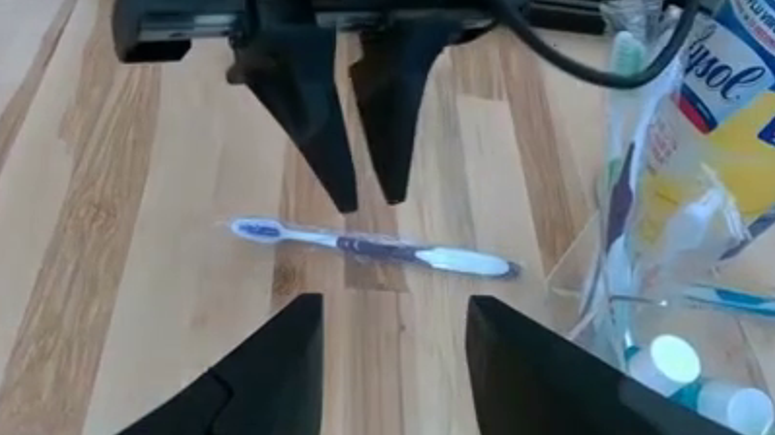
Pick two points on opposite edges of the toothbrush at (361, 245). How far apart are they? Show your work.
Physical span: about 18.9 cm
Endpoints: (230, 225), (519, 270)
Span in pixels = sqrt((519 - 230)^2 + (270 - 225)^2) = 292 px
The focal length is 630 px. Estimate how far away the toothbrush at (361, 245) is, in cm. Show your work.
Depth = focal length * physical span / span in pixels = 630 * 18.9 / 292 = 40.8 cm
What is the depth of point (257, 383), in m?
0.07
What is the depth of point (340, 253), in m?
0.40
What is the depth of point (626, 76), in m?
0.30
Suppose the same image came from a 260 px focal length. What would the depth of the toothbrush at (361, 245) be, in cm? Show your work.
Depth = focal length * physical span / span in pixels = 260 * 18.9 / 292 = 16.8 cm
